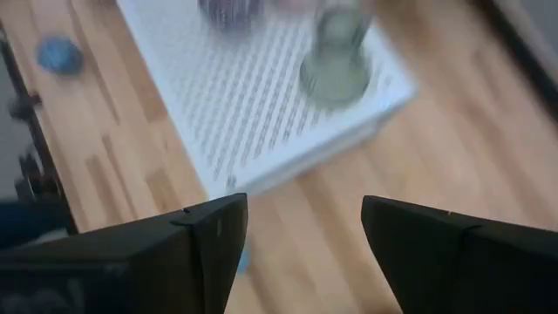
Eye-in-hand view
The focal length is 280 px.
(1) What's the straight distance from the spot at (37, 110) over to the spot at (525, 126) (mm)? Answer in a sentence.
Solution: I'd say 789 millimeters.
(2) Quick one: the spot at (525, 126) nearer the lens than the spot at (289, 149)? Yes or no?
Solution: no
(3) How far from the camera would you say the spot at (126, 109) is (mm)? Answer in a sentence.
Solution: The spot at (126, 109) sits about 478 millimeters away.
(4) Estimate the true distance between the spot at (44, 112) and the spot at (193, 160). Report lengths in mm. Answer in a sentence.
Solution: I get 403 millimeters.
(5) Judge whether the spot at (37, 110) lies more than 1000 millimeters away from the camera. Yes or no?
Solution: no
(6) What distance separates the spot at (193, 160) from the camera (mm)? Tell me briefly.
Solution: 288 millimeters, roughly.
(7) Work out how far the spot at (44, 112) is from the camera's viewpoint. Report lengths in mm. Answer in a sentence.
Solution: The spot at (44, 112) sits about 499 millimeters away.
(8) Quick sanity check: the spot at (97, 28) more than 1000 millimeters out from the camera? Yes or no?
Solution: no
